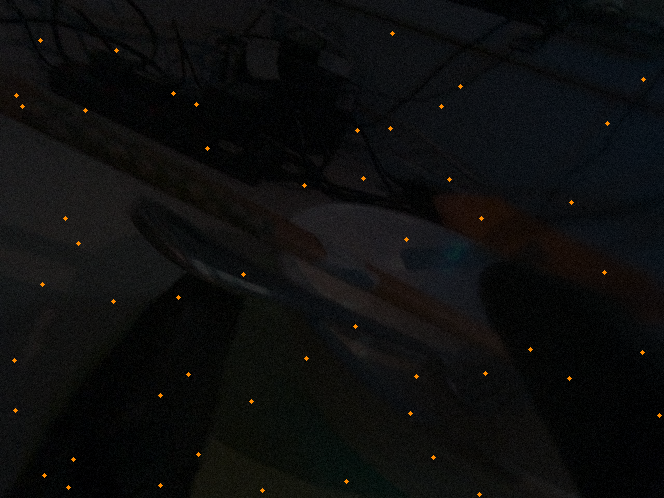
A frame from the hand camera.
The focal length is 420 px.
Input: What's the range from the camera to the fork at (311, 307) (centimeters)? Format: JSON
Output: {"value_cm": 10.2}
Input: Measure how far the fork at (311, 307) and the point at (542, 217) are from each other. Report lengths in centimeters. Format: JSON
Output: {"value_cm": 44.2}
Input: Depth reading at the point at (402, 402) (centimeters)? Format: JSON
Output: {"value_cm": 9.8}
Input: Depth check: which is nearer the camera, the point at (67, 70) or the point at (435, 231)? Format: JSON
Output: {"value": "point at (435, 231)"}
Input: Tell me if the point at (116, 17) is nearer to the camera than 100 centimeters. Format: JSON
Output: {"value": true}
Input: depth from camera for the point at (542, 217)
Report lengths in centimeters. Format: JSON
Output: {"value_cm": 47.0}
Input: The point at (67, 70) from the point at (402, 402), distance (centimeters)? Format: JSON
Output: {"value_cm": 48.0}
